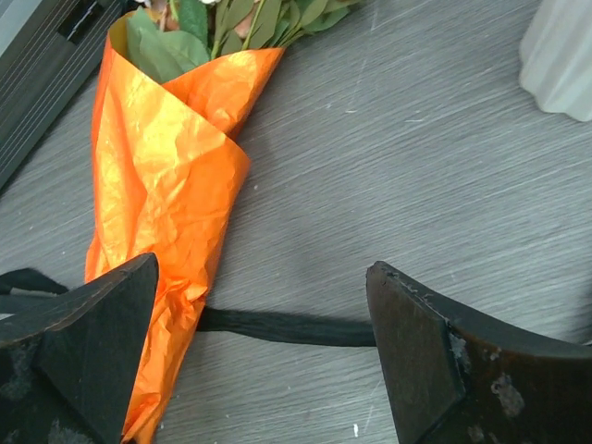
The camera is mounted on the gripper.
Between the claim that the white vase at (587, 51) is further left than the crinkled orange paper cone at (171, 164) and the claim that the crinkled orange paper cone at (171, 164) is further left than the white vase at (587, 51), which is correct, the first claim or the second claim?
The second claim

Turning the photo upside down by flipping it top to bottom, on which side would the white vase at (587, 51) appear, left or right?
Right

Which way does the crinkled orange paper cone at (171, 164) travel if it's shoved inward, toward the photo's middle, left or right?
Right

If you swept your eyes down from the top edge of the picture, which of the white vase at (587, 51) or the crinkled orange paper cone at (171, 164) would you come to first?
The white vase

